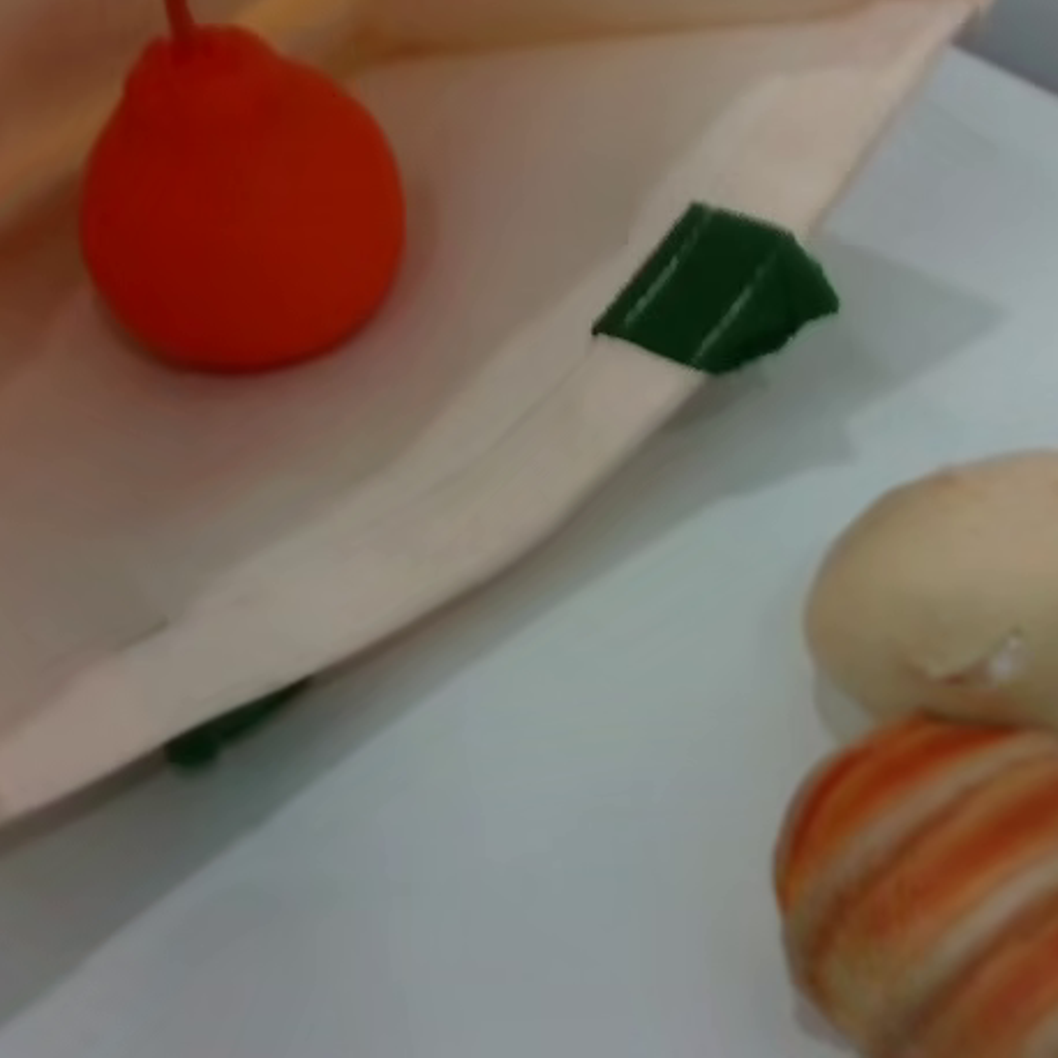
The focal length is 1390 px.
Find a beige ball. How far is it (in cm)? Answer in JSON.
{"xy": [955, 594], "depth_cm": 24.3}
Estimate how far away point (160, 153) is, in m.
0.332
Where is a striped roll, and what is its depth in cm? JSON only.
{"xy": [936, 883], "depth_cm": 21.3}
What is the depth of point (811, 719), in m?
0.274
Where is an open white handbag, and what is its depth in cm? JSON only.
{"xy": [356, 504], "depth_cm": 32.0}
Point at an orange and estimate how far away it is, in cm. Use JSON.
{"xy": [241, 199], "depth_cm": 33.2}
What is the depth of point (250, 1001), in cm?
24.8
